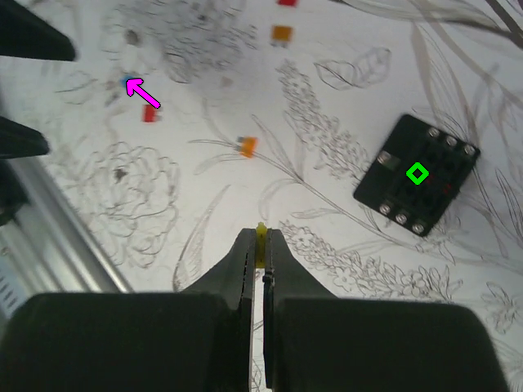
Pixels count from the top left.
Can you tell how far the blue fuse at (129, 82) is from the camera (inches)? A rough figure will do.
14 inches.
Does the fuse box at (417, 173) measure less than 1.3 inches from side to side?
No.
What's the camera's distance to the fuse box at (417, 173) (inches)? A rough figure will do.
10 inches.
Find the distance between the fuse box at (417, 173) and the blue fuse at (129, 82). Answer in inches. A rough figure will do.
12 inches.
